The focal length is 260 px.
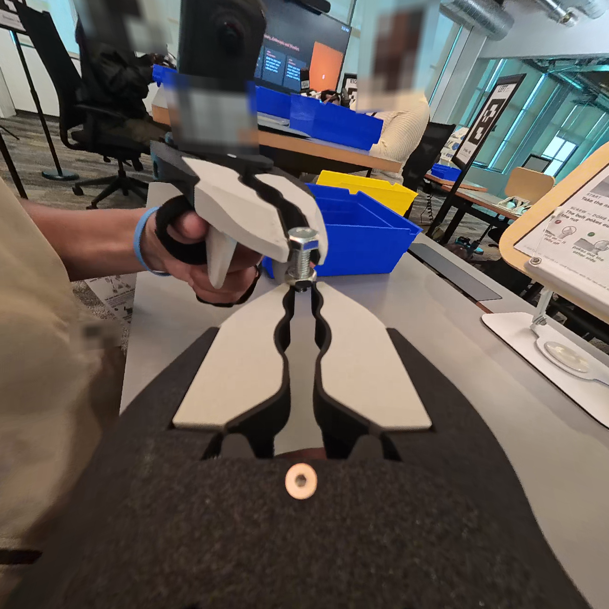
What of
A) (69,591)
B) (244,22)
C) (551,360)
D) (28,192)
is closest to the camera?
(69,591)

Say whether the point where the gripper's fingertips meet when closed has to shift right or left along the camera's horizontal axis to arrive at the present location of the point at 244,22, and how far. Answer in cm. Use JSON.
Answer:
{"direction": "left", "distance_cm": 3.4}

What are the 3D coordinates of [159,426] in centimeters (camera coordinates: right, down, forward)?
(-3.6, 3.0, 6.2)

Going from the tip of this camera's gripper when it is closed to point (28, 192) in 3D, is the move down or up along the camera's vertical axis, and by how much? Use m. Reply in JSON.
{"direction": "up", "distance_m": 0.817}

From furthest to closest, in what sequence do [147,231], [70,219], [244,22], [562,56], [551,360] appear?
[562,56] > [551,360] > [70,219] > [147,231] > [244,22]

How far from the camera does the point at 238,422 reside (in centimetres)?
6.3

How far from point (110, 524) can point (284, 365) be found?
0.048 metres

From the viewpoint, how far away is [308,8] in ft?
9.528

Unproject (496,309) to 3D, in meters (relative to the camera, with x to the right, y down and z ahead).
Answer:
(0.386, 0.009, 0.514)

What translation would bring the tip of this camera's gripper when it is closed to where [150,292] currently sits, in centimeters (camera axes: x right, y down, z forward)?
(-19.5, -0.6, 18.2)

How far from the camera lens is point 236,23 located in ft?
0.476

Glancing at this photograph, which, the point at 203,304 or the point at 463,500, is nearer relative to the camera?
the point at 463,500

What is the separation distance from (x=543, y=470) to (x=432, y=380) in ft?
1.010

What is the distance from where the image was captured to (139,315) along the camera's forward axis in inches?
11.45

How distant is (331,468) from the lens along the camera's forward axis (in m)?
0.051

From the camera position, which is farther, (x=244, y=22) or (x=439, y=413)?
(x=244, y=22)

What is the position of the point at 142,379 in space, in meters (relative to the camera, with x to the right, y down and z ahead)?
(-0.148, 0.069, 0.234)

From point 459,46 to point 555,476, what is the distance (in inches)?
284.83

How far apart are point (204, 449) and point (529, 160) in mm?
3902

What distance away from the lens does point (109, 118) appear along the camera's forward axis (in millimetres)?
1594

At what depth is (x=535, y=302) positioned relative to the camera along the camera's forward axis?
7.325ft

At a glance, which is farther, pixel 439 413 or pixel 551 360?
pixel 551 360

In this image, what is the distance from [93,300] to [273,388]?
146.9 cm

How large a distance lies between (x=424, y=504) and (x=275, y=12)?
4.278m

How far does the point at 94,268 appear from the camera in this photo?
0.900 ft

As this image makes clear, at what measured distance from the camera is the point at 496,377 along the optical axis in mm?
350

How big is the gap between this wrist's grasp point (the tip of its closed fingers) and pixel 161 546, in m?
0.115
